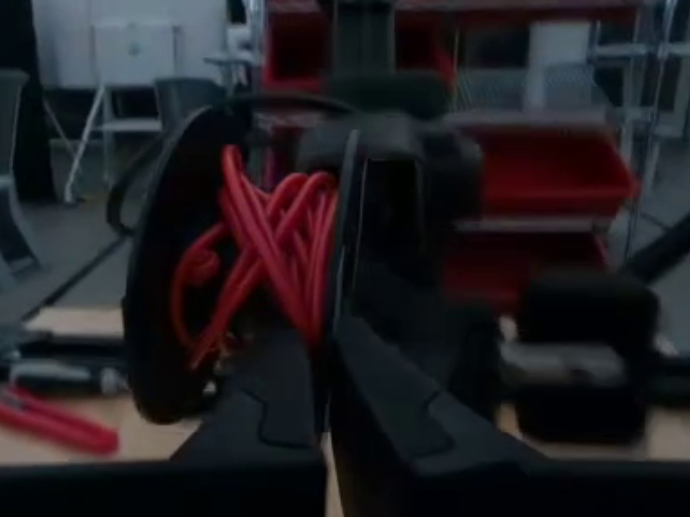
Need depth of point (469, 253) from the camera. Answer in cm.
194 cm.

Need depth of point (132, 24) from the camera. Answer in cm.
423 cm.

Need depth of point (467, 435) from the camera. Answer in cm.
7 cm.

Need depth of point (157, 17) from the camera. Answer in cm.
423 cm.

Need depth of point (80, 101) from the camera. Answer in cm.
447 cm.

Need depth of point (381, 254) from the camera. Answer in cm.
22 cm.

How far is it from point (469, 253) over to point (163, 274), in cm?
187 cm.

